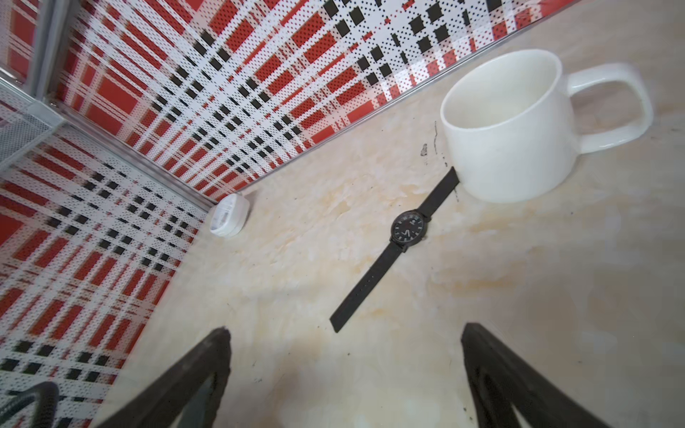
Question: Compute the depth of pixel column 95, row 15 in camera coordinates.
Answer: 452 millimeters

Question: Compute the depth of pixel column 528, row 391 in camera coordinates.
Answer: 64 millimeters

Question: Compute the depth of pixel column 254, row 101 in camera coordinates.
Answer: 557 millimeters

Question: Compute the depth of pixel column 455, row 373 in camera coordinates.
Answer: 178 millimeters

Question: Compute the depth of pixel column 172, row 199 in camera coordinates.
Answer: 788 millimeters

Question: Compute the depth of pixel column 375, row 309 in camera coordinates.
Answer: 244 millimeters

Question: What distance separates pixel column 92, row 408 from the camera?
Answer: 547 millimeters

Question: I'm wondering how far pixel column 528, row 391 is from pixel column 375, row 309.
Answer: 188 millimeters

